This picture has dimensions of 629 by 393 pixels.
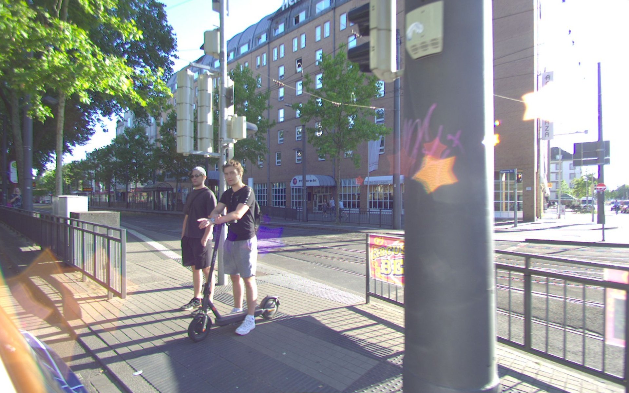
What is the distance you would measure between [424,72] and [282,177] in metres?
41.0

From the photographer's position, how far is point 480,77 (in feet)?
5.43

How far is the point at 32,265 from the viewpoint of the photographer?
6.61 meters

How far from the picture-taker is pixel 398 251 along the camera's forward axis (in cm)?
959

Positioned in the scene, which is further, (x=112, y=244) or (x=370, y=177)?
(x=370, y=177)

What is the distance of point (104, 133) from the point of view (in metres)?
31.7

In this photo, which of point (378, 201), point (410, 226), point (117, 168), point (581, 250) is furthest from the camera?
point (117, 168)

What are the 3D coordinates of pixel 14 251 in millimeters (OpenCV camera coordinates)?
(-7625, 1417, 8448)

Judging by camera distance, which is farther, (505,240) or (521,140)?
(521,140)

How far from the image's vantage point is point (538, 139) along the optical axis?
27.9 meters

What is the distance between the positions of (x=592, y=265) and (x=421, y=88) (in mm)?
8466

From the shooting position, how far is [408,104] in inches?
77.8

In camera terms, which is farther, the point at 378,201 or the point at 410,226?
the point at 378,201

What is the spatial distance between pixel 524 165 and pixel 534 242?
1533 cm

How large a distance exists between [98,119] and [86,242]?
90.4 feet

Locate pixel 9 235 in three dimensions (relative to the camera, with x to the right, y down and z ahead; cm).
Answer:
(-1107, 145, 1204)

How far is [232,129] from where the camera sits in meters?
5.62

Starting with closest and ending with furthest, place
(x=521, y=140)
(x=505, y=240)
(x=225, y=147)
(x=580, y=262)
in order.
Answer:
1. (x=225, y=147)
2. (x=580, y=262)
3. (x=505, y=240)
4. (x=521, y=140)

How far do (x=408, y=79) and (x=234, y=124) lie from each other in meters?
4.21

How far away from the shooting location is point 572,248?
10.1 metres

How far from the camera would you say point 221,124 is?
5565 mm

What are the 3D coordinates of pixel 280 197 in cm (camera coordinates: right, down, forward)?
(-380, 27, 4299)

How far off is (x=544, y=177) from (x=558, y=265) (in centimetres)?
2559
